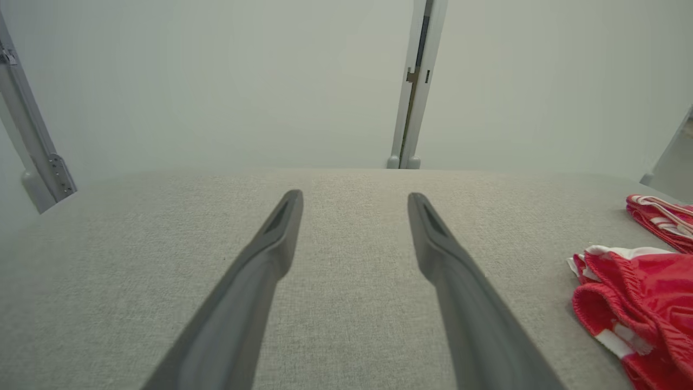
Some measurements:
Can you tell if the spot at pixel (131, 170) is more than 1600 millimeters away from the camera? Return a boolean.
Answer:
False
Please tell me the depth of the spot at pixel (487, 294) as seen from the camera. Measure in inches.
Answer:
2.5 inches
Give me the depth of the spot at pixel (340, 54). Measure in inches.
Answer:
27.2 inches
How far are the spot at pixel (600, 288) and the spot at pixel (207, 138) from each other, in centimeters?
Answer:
84.3 centimeters
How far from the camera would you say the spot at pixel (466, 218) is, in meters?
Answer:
0.333 meters
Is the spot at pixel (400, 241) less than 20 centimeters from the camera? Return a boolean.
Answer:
False
